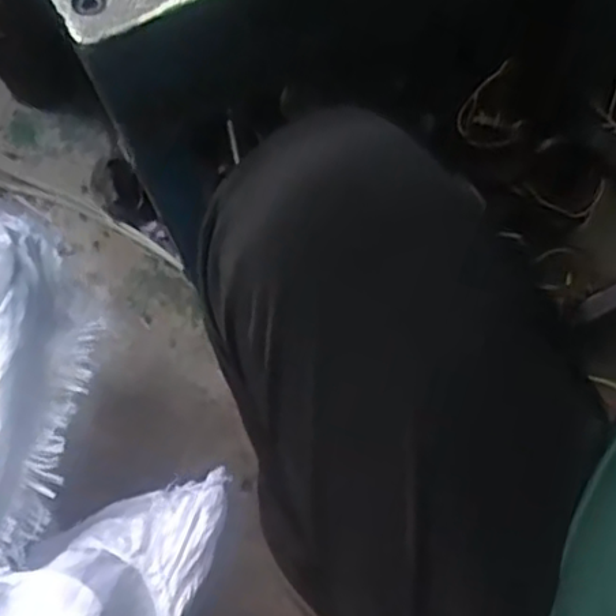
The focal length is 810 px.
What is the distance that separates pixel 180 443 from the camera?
0.892m

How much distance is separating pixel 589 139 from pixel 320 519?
0.613 m

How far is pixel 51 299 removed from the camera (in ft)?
2.298

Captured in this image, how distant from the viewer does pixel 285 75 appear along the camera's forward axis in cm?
74.3

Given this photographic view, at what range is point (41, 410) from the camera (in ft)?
2.022

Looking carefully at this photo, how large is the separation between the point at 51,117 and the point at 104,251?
0.201 meters

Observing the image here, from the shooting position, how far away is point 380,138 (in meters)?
0.433

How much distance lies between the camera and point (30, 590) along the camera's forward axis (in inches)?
20.50

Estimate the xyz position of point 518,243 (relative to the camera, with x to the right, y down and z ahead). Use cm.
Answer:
(22.6, -7.0, 84.9)

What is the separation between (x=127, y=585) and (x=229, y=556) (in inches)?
10.45

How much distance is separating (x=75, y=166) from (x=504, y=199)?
0.508 metres

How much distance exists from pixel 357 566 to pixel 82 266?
646 millimetres

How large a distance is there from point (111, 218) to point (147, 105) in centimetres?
38.2

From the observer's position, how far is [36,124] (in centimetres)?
101.4

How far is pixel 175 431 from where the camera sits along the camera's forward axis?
892 millimetres

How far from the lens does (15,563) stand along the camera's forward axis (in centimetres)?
56.1

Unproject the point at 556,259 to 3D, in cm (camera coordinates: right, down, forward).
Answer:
(27.6, -5.4, 87.6)

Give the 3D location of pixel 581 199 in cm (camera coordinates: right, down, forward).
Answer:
(30.7, -12.2, 88.0)

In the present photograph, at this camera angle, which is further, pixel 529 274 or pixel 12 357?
pixel 529 274
